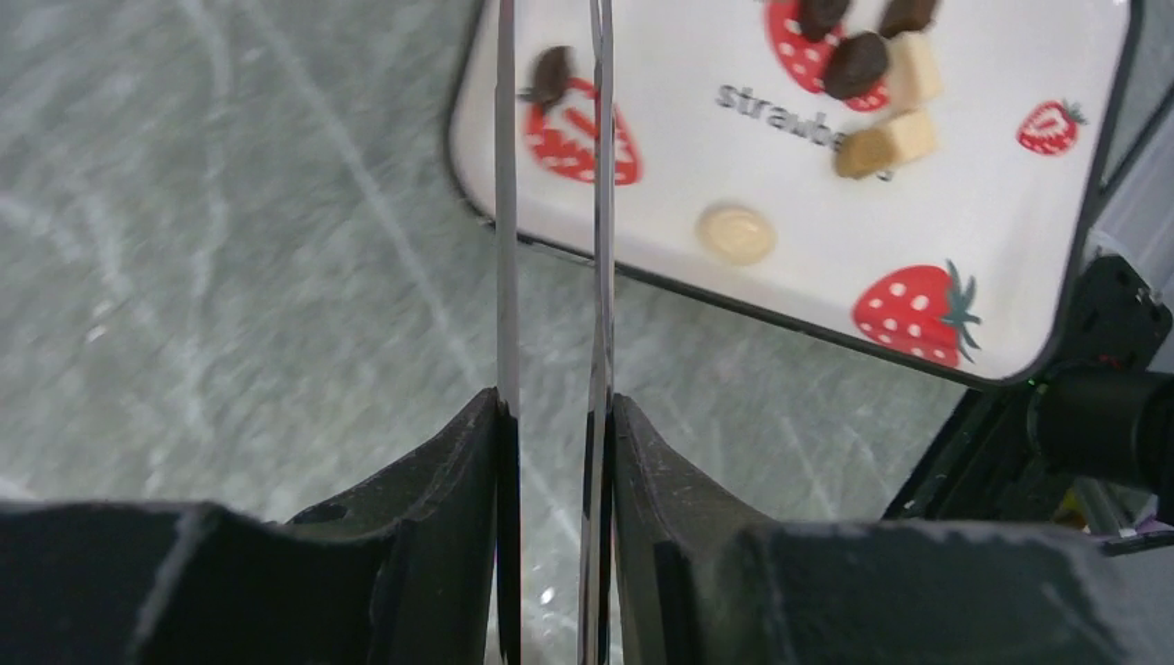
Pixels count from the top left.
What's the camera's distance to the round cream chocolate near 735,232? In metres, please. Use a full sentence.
The camera is separated from the round cream chocolate near 735,232 by 0.288 metres.

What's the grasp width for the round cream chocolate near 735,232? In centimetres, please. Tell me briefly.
The round cream chocolate near 735,232 is roughly 3.6 centimetres across.

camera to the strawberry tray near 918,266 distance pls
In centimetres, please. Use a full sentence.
The estimated depth of the strawberry tray near 918,266 from the camera is 32.7 centimetres.

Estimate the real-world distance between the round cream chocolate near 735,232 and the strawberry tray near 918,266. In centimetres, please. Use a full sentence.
Measured point to point, the round cream chocolate near 735,232 and the strawberry tray near 918,266 are 11.8 centimetres apart.

